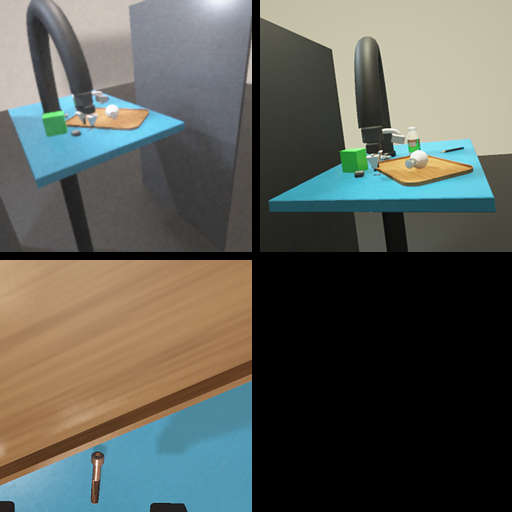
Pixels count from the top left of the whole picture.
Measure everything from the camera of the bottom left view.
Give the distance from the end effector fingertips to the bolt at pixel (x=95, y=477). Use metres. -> It measures 0.015 m.
